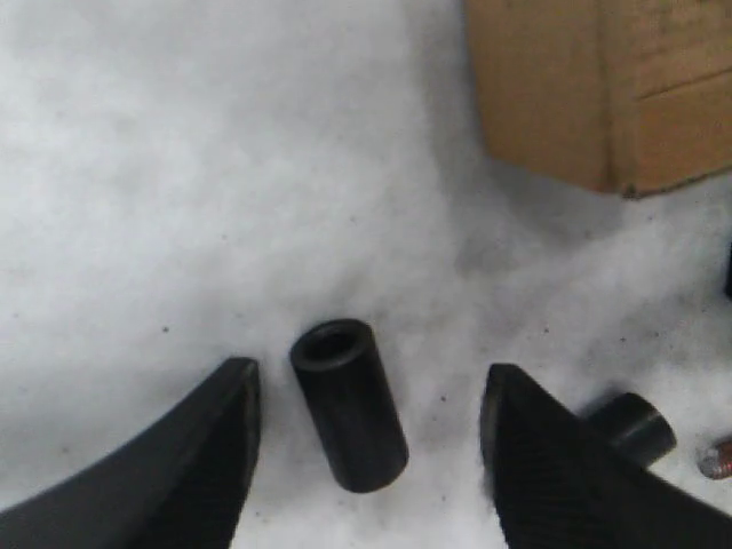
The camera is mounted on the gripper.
In this picture, how far from the camera is the bench at <173, 172> in cm? Answer: About 9.9 centimetres
Which is more close to camera, the point at <392, 273> or the point at <2, 217>? Answer: The point at <2, 217>
9.8 centimetres: is the point at <645, 487> farther than that from the camera? Reply YES or NO. Answer: NO
